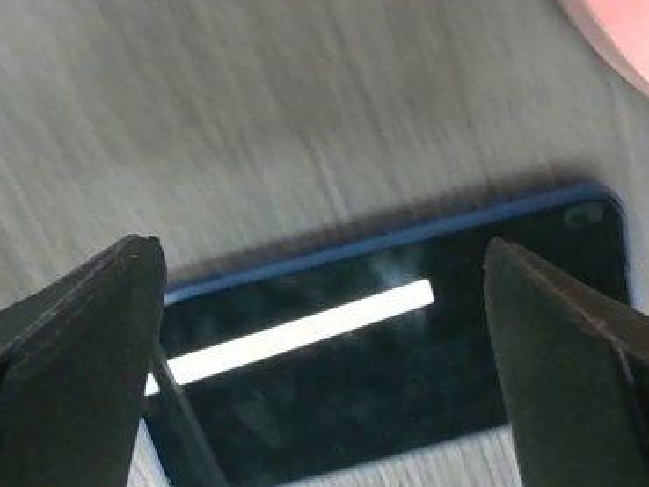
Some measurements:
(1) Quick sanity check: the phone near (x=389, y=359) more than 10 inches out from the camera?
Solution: No.
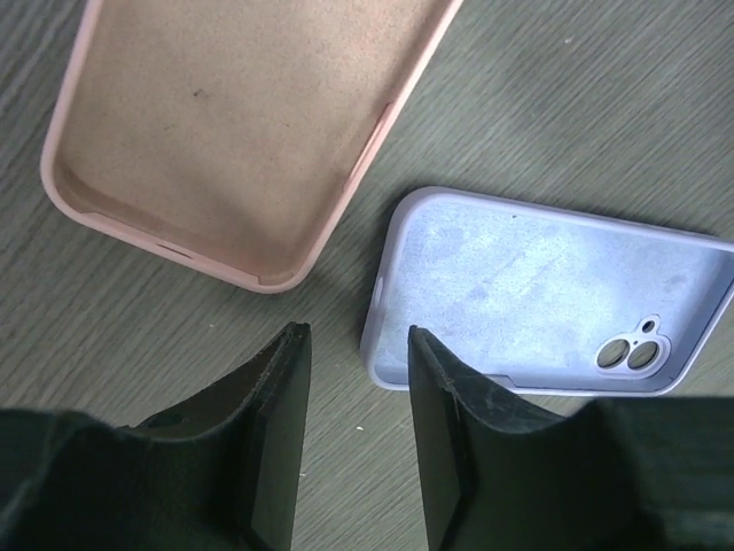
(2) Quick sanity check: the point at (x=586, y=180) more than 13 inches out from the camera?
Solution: No.
